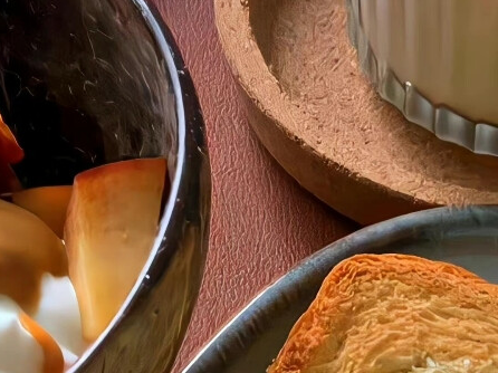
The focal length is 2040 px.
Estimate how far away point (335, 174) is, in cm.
34.2
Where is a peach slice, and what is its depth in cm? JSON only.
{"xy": [111, 235], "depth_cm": 27.7}
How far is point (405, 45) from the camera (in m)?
0.352
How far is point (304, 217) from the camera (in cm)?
35.3
